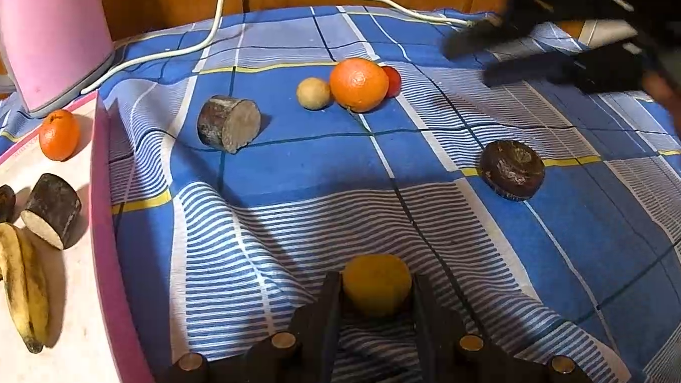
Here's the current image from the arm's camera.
Along the viewing direction, how far away is the small tan fruit at (314, 93) (centimetres)? A rough figure will do. Answer in a sentence.

The image puts the small tan fruit at (314, 93) at a depth of 20 cm.

Which is at less depth: the brown cut chunk or the large orange? Answer in a sentence.

Comparing the brown cut chunk and the large orange, the smaller distance from the camera belongs to the brown cut chunk.

Could you tell me whether the yellow fruit at (376, 283) would fit into a gap 3.9 cm wide? True or false?

True.

What is the Euclidean distance between the yellow fruit at (376, 283) and the large orange at (359, 84) (centimetres)? A rough figure will do. Answer in a sentence.

The direct distance between the yellow fruit at (376, 283) and the large orange works out to 14 cm.

Next: the blue checked cloth or the yellow fruit at (376, 283), which is closer to the camera? Answer in a sentence.

Of the blue checked cloth and the yellow fruit at (376, 283), nearest the camera position is the yellow fruit.

